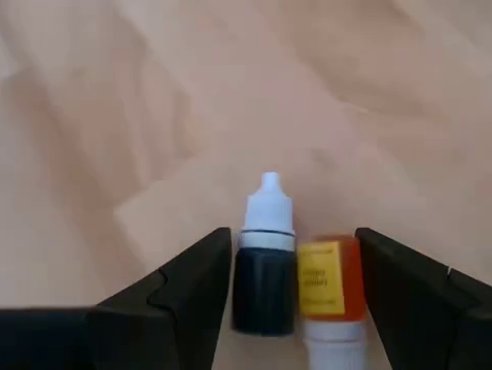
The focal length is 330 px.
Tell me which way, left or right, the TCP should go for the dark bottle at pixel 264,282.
left
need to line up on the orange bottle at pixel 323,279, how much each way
right by 0.7 cm / down by 0.1 cm
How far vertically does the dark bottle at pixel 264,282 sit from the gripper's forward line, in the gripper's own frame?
down by 0.2 cm
